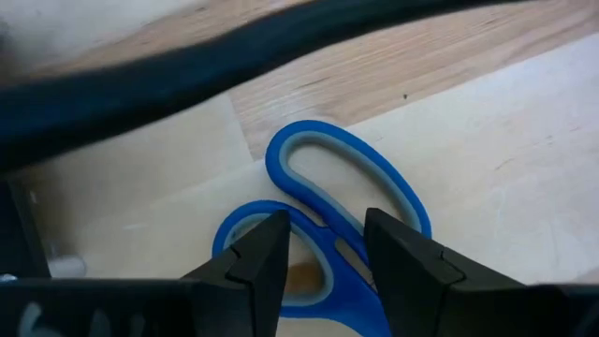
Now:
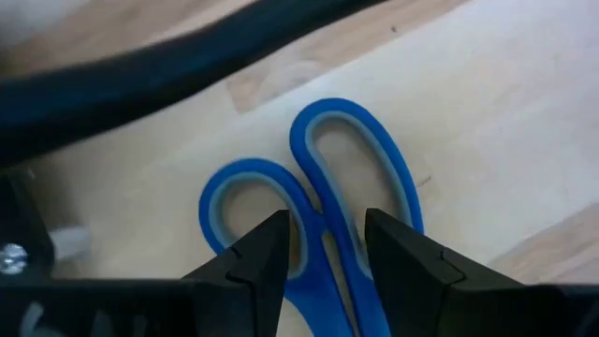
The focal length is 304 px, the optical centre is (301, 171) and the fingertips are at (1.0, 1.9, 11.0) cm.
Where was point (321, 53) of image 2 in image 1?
[337, 110]
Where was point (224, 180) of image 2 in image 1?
[237, 221]
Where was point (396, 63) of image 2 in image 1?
[405, 127]
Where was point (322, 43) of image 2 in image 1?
[338, 101]
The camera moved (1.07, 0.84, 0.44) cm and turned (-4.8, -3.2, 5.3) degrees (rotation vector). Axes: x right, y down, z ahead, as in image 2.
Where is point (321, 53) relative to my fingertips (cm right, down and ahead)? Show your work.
In image 1: (337, 110)
Lens distortion: small
Corrected for the turn = (337, 110) rotated by (4.8, 3.2, -5.3) degrees = (348, 78)
Disparity in x = 348 - 321 = 27 px
Pixels from centre = 348 - 301 = 47 px
Depth = (focal length * move right - pixels from centre * move ahead) / disparity = (304 * 1.07 - 47 * 0.44) / 27 = (325.28 - 20.68) / 27 = 304.6 / 27 = 11.3 cm
Right of the camera = (x - centre x) * depth / focal length = (321 - 301) * 11.3 / 304 = 0.7 cm
Down from the camera = (y - centre y) * depth / focal length = (53 - 171) * 11.3 / 304 = -4.4 cm
Offset = (right, down, depth) - fingertips = (0.7, -4.4, 11.3) - (1.0, 1.9, 11.0) = (-0.3, -6.3, 0.3) cm
Would closing now pinch that exact spot? no
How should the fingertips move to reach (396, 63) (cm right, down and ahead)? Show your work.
In image 1: (405, 127)
Lens distortion: small
Corrected for the turn = (405, 127) rotated by (4.8, 3.2, -5.3) degrees = (420, 89)
Disparity in y = 89 - 63 = 26 px
Pixels from centre = 89 - 171 = -82 px
Depth = (focal length * move down - pixels from centre * move ahead) / disparity = (304 * 0.84 - (-82) * 0.44) / 26 = (255.36 - (-36.08)) / 26 = 291.44 / 26 = 11.2 cm
Right of the camera = (x - centre x) * depth / focal length = (396 - 301) * 11.2 / 304 = 3.5 cm
Down from the camera = (y - centre y) * depth / focal length = (63 - 171) * 11.2 / 304 = -4.0 cm
Offset = (right, down, depth) - fingertips = (3.5, -4.0, 11.2) - (1.0, 1.9, 11.0) = (2.5, -5.9, 0.2) cm
Would closing now pinch that exact spot? no
